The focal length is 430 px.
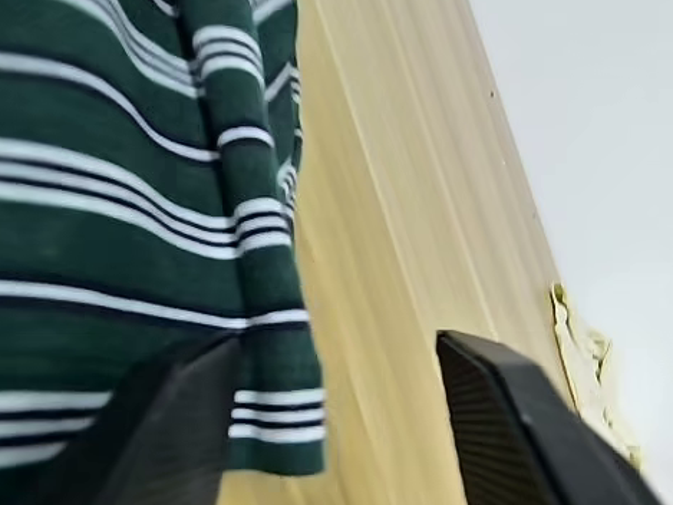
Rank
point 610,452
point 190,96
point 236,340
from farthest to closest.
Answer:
point 190,96 → point 236,340 → point 610,452

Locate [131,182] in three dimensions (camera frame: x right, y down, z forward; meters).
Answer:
(-0.048, -0.016, 0.100)

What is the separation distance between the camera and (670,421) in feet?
1.860

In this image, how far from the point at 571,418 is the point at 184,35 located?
138mm

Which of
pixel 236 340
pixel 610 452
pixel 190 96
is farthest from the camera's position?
pixel 190 96

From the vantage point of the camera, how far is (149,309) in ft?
0.306

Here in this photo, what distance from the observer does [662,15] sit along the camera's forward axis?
57.2cm

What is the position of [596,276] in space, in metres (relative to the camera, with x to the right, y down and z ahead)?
(0.344, 0.034, 0.613)

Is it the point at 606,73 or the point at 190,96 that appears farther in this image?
the point at 606,73

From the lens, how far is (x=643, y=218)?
589mm

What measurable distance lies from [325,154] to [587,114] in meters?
0.540

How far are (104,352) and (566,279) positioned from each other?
0.658 meters

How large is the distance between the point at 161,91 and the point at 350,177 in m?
0.112

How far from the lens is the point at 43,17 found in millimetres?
94

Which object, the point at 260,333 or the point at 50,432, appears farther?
the point at 260,333

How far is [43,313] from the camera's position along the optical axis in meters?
0.079

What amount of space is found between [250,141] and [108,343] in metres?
0.070

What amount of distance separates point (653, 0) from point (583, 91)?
0.113 metres

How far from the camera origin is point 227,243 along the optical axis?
12.0 cm

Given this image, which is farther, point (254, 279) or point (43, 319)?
point (254, 279)

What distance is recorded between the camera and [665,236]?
578 millimetres

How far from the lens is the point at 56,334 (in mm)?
79

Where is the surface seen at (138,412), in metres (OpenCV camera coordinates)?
(-0.030, 0.024, 0.062)
